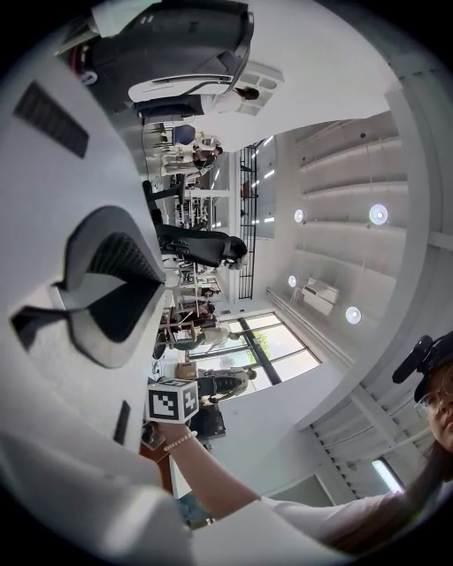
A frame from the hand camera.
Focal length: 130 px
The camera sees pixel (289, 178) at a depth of 16.9 feet.
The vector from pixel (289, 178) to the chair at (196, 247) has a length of 23.4 feet.
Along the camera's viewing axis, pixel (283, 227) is 19.9 feet out.
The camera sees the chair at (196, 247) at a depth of 3.1 feet.
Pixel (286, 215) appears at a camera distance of 19.2 feet.
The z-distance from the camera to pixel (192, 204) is 17.0 feet.
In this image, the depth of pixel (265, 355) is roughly 14.2 feet.
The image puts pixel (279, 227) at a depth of 19.9 feet.
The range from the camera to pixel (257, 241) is 20.5 feet.
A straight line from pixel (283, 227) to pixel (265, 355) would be 18.9 feet long.
